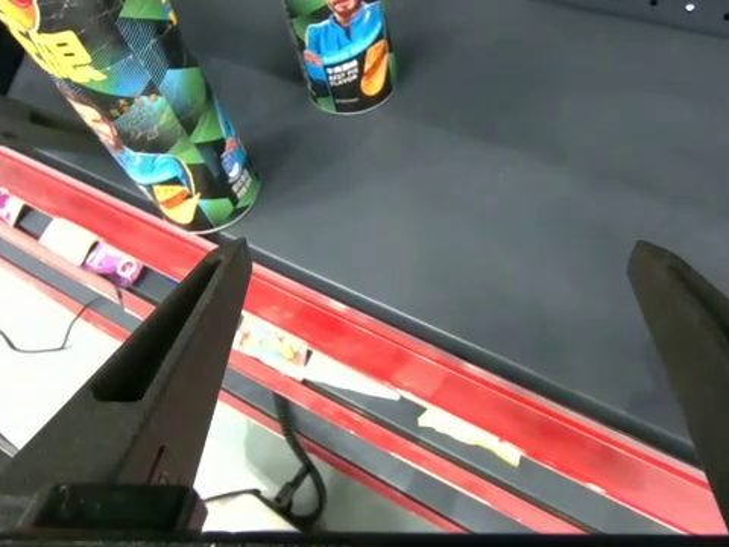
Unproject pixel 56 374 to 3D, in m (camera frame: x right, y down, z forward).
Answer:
(-0.776, 0.257, 1.333)

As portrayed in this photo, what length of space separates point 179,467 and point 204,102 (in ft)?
0.701

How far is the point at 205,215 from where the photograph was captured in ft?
0.987

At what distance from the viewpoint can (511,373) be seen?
0.777 feet

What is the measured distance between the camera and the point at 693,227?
0.258m

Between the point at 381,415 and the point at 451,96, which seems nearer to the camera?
the point at 451,96

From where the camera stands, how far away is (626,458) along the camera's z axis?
0.215 meters

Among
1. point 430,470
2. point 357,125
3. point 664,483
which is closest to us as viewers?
point 664,483

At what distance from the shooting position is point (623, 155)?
0.291 meters

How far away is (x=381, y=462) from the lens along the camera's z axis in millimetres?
992

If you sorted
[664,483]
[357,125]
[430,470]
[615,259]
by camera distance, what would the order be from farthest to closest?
[430,470], [357,125], [615,259], [664,483]

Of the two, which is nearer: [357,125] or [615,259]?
[615,259]

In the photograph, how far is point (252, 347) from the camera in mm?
721

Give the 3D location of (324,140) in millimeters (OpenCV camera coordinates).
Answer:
(-26, -88, 339)

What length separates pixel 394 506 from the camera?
102.2 centimetres

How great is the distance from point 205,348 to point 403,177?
9.15 inches

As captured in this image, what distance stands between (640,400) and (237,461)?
1.074 meters

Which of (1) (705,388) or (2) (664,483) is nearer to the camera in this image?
(1) (705,388)

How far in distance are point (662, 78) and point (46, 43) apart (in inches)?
13.44

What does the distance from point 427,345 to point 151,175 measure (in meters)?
0.168

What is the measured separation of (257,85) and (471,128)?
0.545ft

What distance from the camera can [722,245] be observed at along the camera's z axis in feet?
0.820

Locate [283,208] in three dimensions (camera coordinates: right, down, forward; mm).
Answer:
(-49, -39, 313)
